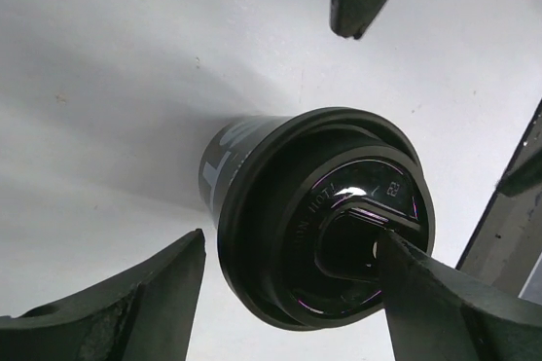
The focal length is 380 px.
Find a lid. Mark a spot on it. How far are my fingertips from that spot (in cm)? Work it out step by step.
Where the fingertips would meet: pixel (288, 238), depth ≈ 14.9 cm
Lid: pixel (292, 238), depth ≈ 12.7 cm
Forward = object depth - fingertip depth = 12.7 - 14.9 = -2.2 cm
Right of the fingertips ≈ 0.2 cm
Down from the fingertips ≈ -0.2 cm
Total distance = sqrt(forward^2 + right^2 + down^2) = sqrt((-2.2)^2 + 0.2^2 + (-0.2)^2) = 2.2 cm
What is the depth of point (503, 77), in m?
0.313
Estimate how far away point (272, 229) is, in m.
0.124
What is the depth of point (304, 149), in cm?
13.1
